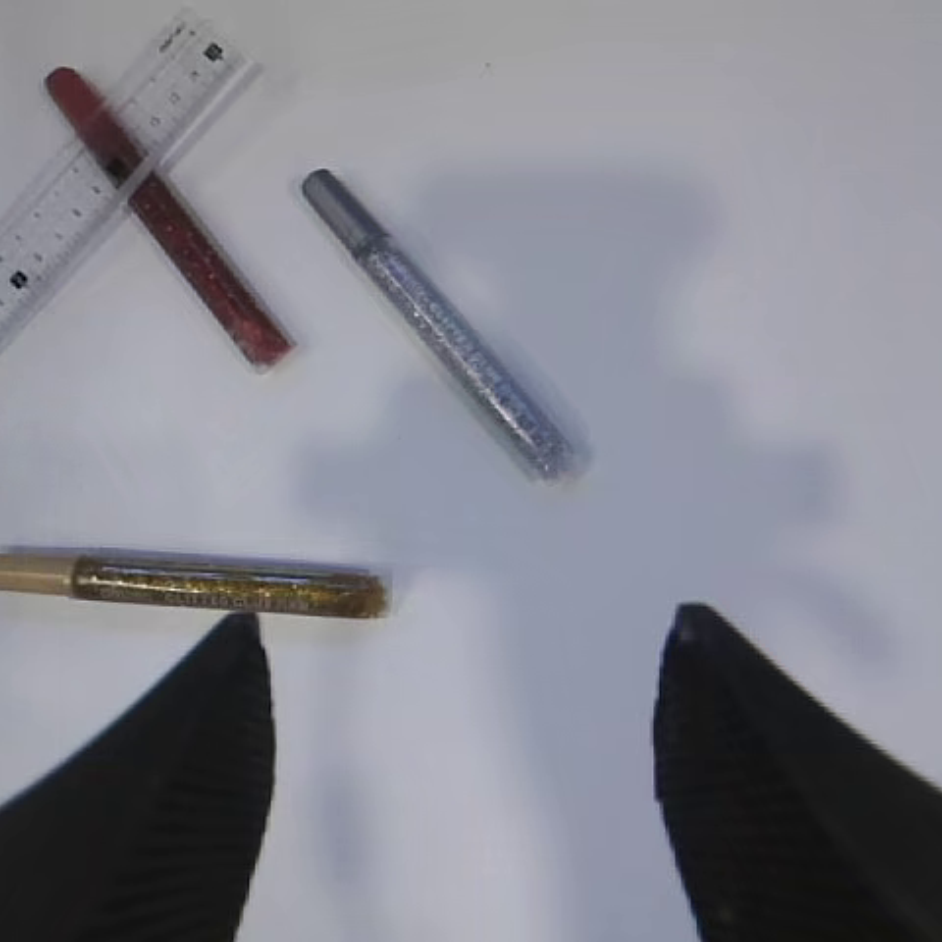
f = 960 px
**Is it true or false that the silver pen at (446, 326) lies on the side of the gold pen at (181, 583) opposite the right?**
false

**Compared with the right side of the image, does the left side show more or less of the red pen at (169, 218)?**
more

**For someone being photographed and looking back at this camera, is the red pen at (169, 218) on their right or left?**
right

